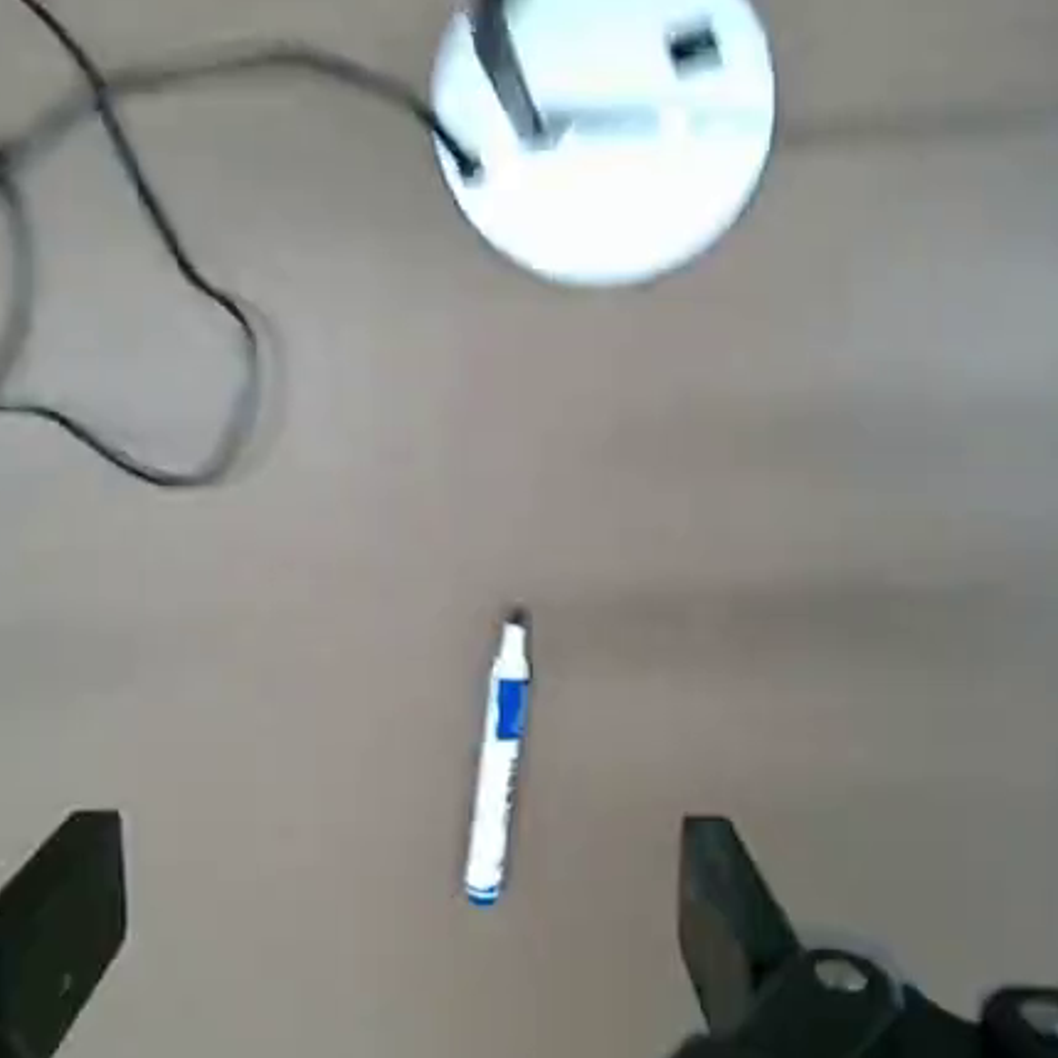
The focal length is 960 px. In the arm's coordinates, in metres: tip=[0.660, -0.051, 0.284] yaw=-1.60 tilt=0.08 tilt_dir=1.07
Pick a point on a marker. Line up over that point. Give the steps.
Marker: pixel (511, 667)
Where the gripper would land: (495, 574)
Error right in the image ≈ 0.007 m
Error up in the image ≈ -0.042 m
Image right, in the arm's axes = (cos(yaw), sin(yaw)) = (cos(-1.60), sin(-1.60)) = (-0.029, -1.000)
Image up, in the arm's axes = (-sin(yaw), cos(yaw)) = (1.000, -0.029)
Move = error right × image right + error up × image up = 0.007 × (-0.029, -1.000) + (-0.042) × (1.000, -0.029) = (-0.042, -0.006) m
Goal = tip + move = (0.660, -0.051) + (-0.042, -0.006) = (0.618, -0.057) m
Distance to move = √((-0.042)² + (-0.006)²) = 0.042 m
Lined up already (within 0.02 m)? 0.042 ≥ 0.02, so no
